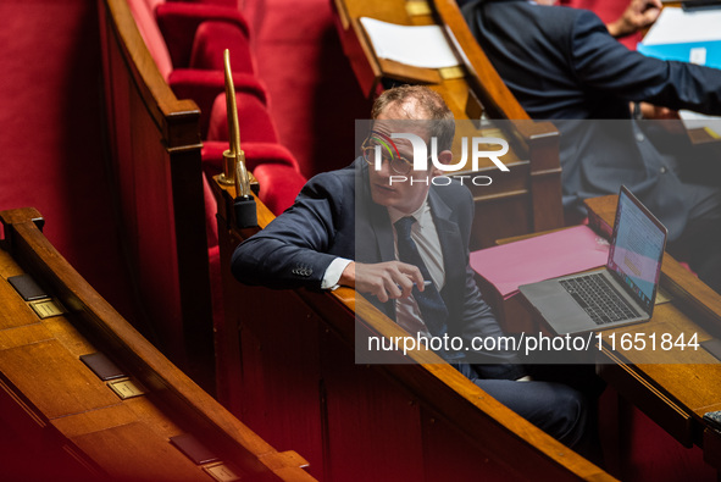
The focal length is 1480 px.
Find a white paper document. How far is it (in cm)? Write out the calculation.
Pixel: (410, 44)
Endpoints: (361, 23), (458, 60)
Size in the image = √((458 − 361)² + (60 − 23)²) = 104 px
True size ≈ 28.8 cm
Depth = focal length × true size / size in the image = 1480 × 28.8 / 104 = 409.8 cm
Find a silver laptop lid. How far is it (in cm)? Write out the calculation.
Pixel: (637, 249)
Endpoints: (624, 186), (649, 315)
Size in the image = √((649 − 624)² + (315 − 186)²) = 131 px
True size ≈ 27.4 cm
Depth = focal length × true size / size in the image = 1480 × 27.4 / 131 = 309.6 cm
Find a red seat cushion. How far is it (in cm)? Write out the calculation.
Pixel: (210, 89)
Endpoints: (168, 84), (265, 90)
Size in the image = √((265 − 168)² + (90 − 84)²) = 97 px
True size ≈ 26.6 cm
Depth = focal length × true size / size in the image = 1480 × 26.6 / 97 = 405.9 cm
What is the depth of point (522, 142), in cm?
381.3
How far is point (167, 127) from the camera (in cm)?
349.7
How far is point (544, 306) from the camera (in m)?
3.092
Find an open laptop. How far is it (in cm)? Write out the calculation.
Pixel: (611, 281)
Endpoints: (554, 330), (663, 225)
Size in the image = √((663 − 554)² + (330 − 225)²) = 151 px
True size ≈ 31.6 cm
Depth = focal length × true size / size in the image = 1480 × 31.6 / 151 = 309.7 cm
